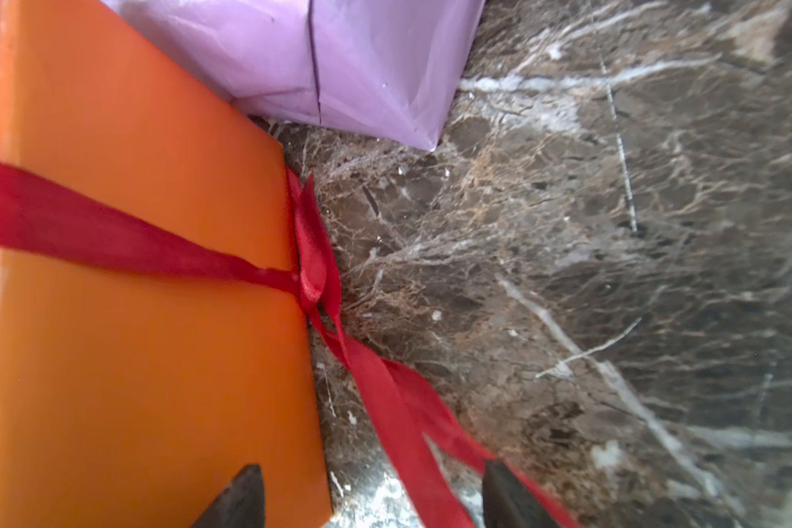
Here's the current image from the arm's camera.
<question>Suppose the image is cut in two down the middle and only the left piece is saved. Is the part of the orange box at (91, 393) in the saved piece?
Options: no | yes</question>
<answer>yes</answer>
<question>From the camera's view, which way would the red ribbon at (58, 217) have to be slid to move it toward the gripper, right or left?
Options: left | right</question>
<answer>right</answer>
